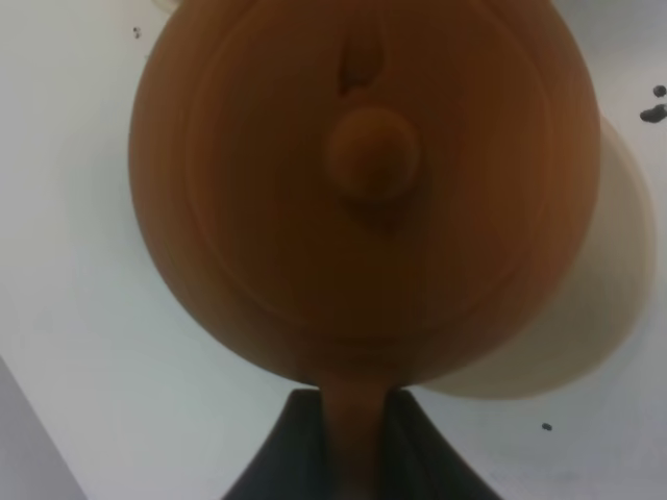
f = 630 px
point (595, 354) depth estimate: 19.3 cm
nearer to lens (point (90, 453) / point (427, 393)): Point (427, 393)
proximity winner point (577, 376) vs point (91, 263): Point (577, 376)
